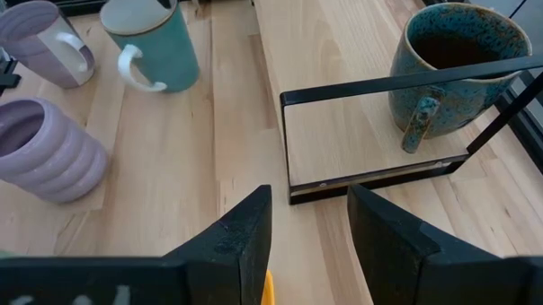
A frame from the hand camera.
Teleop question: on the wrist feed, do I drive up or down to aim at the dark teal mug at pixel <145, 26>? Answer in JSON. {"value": "up"}
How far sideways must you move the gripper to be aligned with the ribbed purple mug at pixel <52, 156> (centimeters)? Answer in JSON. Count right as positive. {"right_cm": -24.9}
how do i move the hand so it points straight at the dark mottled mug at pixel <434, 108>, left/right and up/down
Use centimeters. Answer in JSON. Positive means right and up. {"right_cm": 10.3, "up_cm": 0.3}
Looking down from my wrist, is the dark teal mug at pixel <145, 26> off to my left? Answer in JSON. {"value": true}
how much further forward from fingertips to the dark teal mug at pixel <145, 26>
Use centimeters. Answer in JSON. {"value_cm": 30.2}
